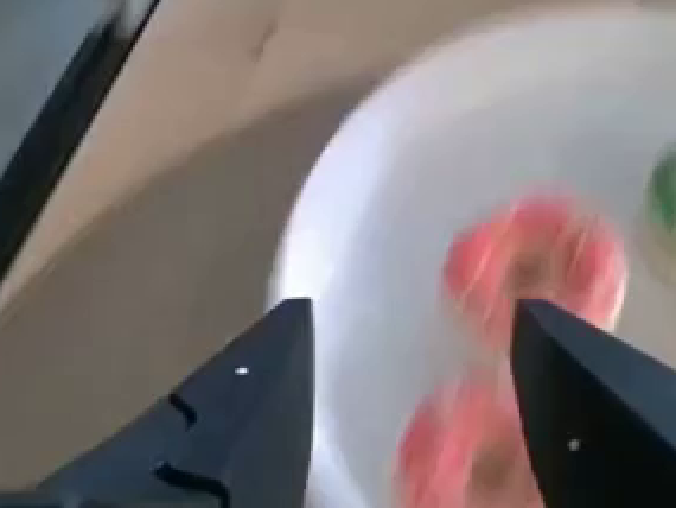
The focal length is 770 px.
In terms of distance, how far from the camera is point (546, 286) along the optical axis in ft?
0.645

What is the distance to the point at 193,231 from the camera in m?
0.245

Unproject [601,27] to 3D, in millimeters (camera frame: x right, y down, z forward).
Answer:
(82, -71, 233)

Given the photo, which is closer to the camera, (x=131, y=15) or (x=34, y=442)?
(x=34, y=442)

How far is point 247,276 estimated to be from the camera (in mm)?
234

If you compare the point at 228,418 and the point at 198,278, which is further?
the point at 198,278

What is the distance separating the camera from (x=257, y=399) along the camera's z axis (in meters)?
0.075

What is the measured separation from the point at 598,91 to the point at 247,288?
12.4cm

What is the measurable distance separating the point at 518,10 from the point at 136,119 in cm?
14.4

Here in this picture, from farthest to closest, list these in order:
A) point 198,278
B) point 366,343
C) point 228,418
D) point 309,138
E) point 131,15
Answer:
point 131,15 > point 309,138 > point 198,278 > point 366,343 > point 228,418

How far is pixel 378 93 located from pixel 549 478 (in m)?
0.160

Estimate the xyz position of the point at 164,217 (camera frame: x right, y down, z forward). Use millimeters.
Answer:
(-56, -12, 249)

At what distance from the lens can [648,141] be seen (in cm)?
23.1

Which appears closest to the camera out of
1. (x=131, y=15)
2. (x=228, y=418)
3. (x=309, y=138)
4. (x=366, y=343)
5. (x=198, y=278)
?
(x=228, y=418)

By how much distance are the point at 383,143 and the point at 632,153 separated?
0.250 ft

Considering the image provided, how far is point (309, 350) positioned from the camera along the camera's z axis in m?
0.093

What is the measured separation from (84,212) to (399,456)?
0.133 meters

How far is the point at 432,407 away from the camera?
19.2 cm

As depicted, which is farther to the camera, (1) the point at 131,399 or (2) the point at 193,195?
(2) the point at 193,195

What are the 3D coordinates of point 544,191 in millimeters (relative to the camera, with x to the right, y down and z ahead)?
(63, -19, 233)

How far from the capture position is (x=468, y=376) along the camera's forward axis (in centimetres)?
19.5

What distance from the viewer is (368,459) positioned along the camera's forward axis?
0.196 meters
